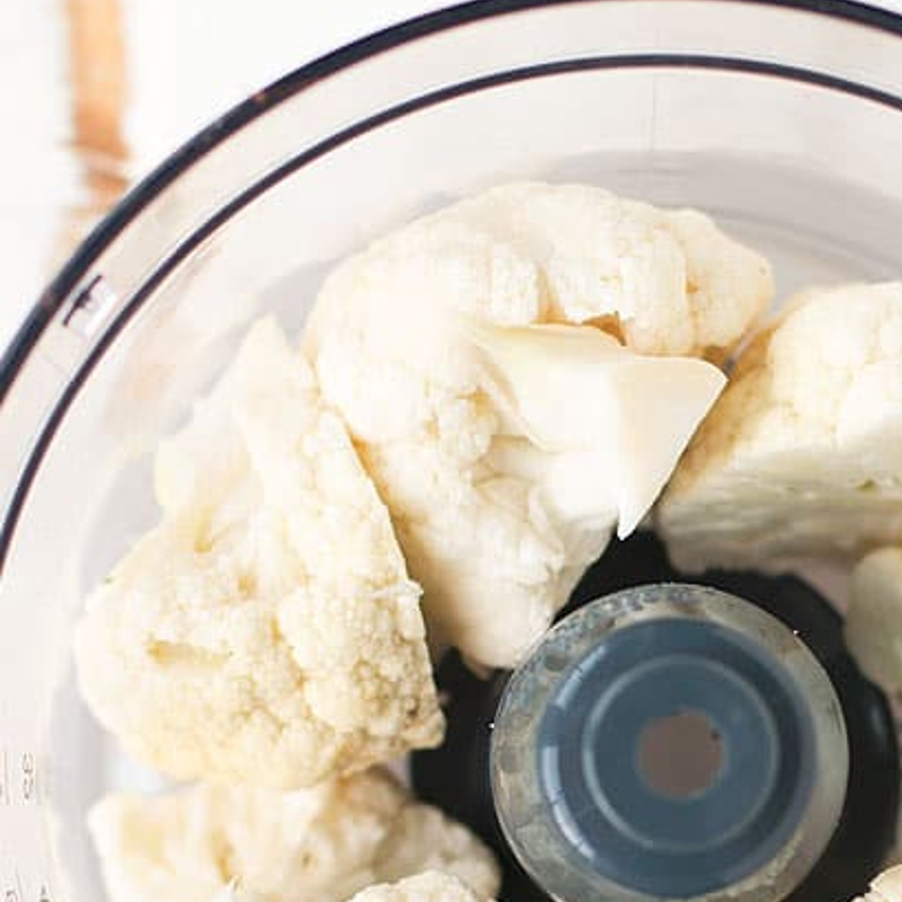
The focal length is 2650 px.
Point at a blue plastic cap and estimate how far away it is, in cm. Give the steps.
Location: (669, 761)
Edge pixels: (510, 841), (828, 682)
Span in the image = sqrt((828 - 510)^2 + (841 - 682)^2) = 356 px
True span: about 5.0 cm
Depth = focal length * true span / span in the image = 2650 * 5.0 / 356 = 37.2 cm
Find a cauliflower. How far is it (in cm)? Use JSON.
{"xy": [874, 437], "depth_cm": 37.6}
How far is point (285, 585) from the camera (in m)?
0.375
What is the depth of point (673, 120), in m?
0.418
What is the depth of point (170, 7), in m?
0.457
